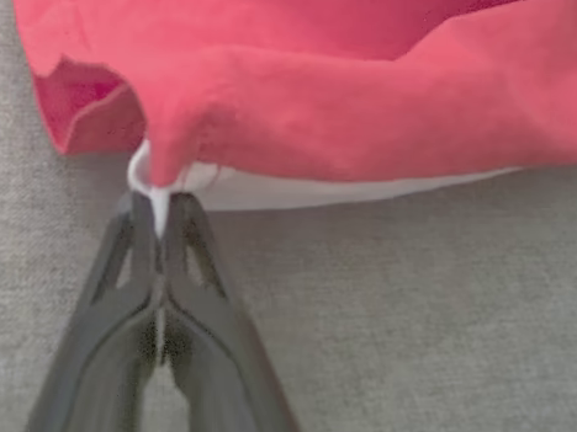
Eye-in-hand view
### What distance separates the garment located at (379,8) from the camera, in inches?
I'd say 7.2 in.

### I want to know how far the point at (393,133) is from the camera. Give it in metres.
0.137 m.

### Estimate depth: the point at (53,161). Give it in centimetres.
14.0 cm or so.

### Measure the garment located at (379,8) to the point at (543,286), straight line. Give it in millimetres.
90 mm or so.

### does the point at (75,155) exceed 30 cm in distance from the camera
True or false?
false

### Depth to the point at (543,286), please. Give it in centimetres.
Around 18.0 cm.

